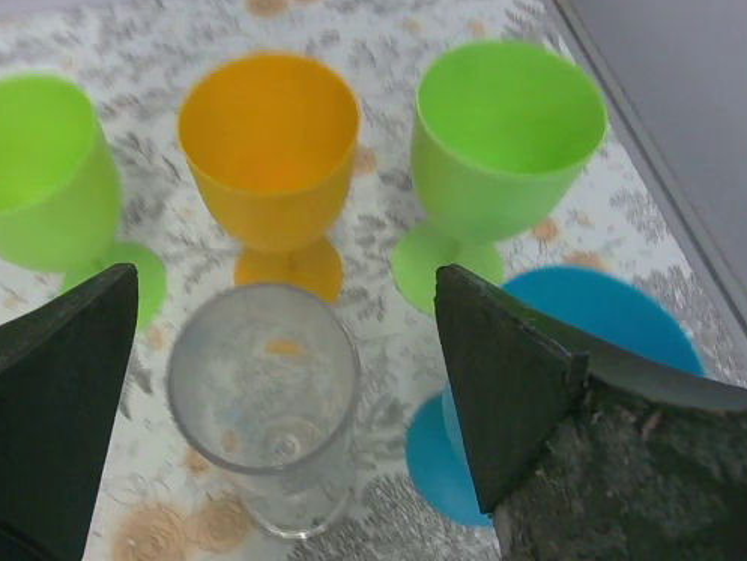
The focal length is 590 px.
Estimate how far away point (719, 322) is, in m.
0.38
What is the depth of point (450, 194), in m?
0.27
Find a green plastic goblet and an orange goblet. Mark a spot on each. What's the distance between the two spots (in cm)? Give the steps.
Green plastic goblet: at (14, 161), depth ≈ 31.5 cm
Orange goblet: at (268, 124), depth ≈ 31.4 cm
Offset across the image ≈ 13.8 cm
Depth offset = 31.5 - 31.4 = 0.1 cm
Straight-line distance = √(offset across the image² + depth offset²) = √(13.8² + 0.1²) = 13.8 cm
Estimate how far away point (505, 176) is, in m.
0.24
